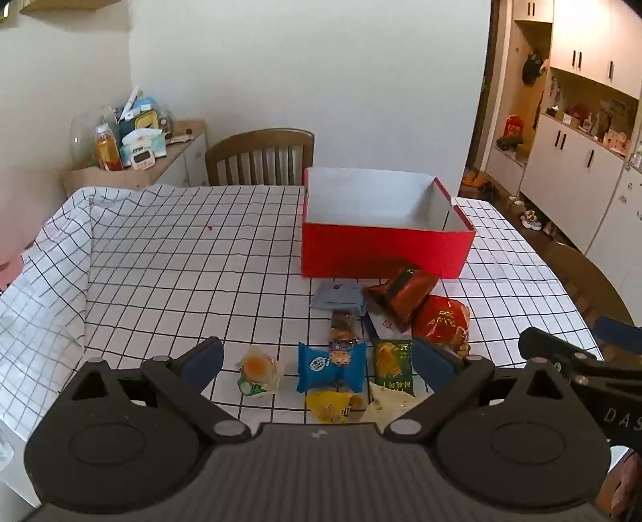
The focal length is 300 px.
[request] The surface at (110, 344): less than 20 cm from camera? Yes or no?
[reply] no
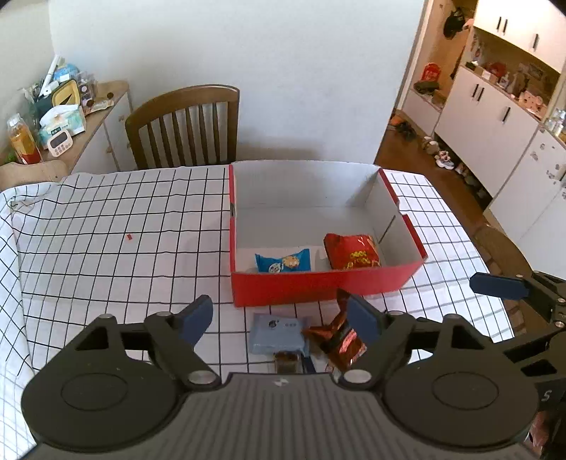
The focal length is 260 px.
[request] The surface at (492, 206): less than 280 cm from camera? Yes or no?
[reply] yes
